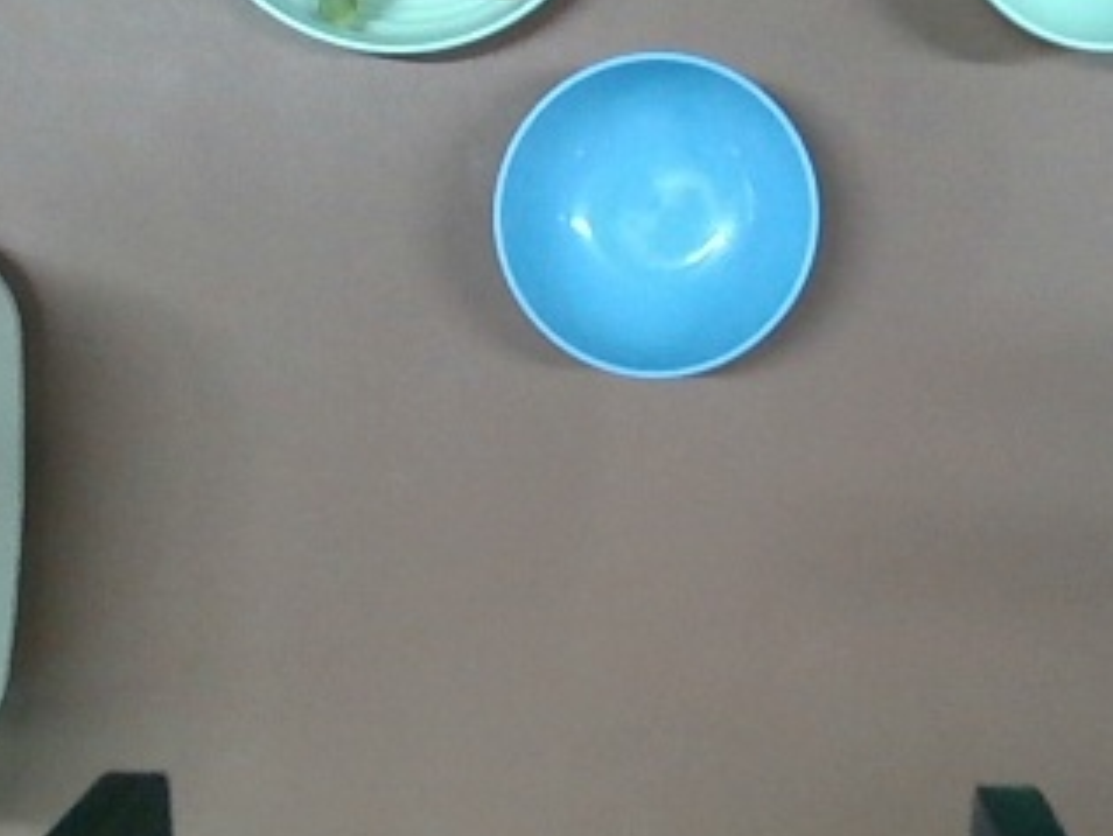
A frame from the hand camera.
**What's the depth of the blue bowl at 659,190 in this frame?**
About 60.9 centimeters.

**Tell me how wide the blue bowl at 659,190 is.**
About 13.7 centimeters.

